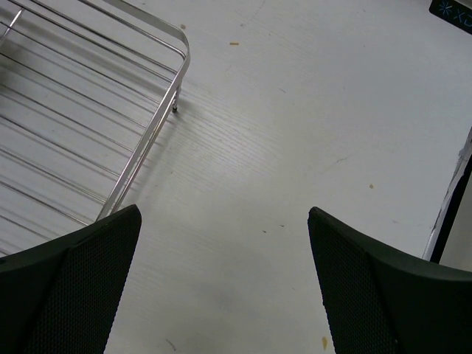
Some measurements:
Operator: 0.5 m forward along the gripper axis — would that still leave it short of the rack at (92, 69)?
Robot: no
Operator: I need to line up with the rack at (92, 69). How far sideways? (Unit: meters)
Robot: left: 0.164 m
